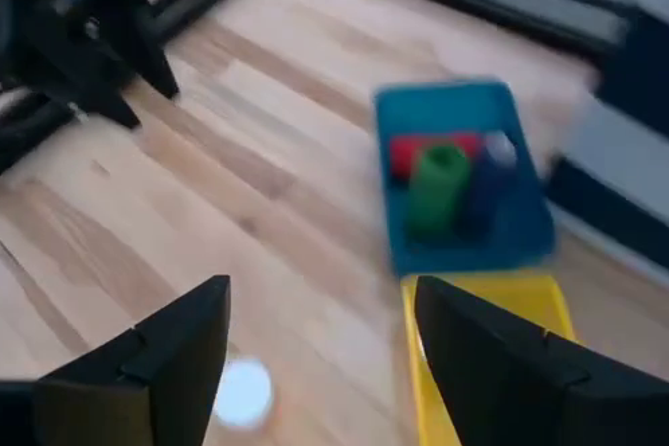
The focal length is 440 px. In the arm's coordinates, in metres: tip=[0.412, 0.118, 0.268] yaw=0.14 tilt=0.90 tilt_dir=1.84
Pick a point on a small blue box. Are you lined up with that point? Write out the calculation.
Small blue box: at (496, 169)
Where the gripper would land if it went straight down: (351, 416)
Offset right in the picture ~ 0.122 m
Offset up in the picture ~ 0.157 m
Picture right, in the arm's axes = (cos(yaw), sin(yaw)) = (cos(0.14), sin(0.14)) = (0.990, 0.140)
Picture up, in the arm's axes = (-sin(yaw), cos(yaw)) = (-0.140, 0.990)
Move = offset right * picture right + offset up * picture up = 0.122 * (0.990, 0.140) + 0.157 * (-0.140, 0.990) = (0.099, 0.173) m
New position = tip + move = (0.412, 0.118) + (0.099, 0.173) = (0.511, 0.291) m
Length of the move = sqrt(0.099**2 + 0.173**2) = 0.199 m
Lined up (within 0.02 m)? 0.199 >= 0.02, so no
